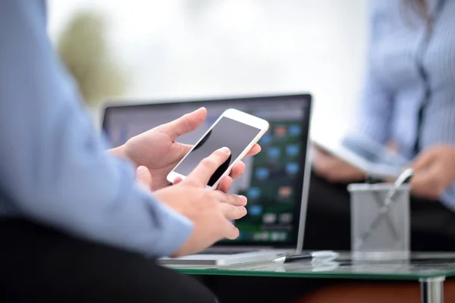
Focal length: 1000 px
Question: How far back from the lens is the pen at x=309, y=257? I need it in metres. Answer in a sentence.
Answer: I'd say 1.30 m.

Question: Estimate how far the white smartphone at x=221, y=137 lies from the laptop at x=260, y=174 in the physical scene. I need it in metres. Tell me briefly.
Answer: 0.21 m or so.

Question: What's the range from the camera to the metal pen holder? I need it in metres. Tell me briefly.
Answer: Roughly 1.45 m.

